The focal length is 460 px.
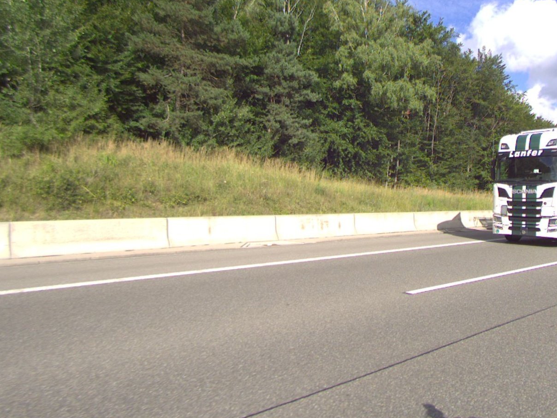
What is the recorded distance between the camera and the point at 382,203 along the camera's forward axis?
2340cm

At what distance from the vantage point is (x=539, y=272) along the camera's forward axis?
854 centimetres

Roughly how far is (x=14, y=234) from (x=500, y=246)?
12612mm

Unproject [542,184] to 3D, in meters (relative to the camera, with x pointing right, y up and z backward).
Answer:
(8.22, 0.72, -13.48)

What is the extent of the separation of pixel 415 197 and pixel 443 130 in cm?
2728

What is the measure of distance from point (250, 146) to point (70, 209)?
50.8 ft

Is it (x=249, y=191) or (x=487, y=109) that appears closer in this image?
(x=249, y=191)

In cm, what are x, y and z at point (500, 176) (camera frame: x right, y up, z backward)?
(762, 108, -1499)

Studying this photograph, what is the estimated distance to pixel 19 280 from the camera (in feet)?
27.6

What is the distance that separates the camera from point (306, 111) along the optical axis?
113 feet

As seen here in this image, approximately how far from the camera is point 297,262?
33.4 feet

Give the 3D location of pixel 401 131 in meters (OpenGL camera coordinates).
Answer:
(13.01, 7.87, -47.04)

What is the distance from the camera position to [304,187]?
21.3 m

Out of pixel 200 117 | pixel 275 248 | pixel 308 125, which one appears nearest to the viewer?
pixel 275 248

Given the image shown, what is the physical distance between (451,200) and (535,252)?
16.1 m

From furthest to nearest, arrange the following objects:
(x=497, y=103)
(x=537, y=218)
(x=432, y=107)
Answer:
(x=497, y=103)
(x=432, y=107)
(x=537, y=218)

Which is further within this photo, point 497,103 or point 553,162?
point 497,103

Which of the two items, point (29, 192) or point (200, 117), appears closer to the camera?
point (29, 192)

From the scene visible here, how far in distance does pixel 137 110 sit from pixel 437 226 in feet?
60.6

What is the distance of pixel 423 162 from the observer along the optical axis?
2005 inches

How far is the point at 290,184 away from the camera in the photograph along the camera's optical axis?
21.0 meters

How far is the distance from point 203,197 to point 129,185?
2.68 metres

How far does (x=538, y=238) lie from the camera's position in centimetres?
1547
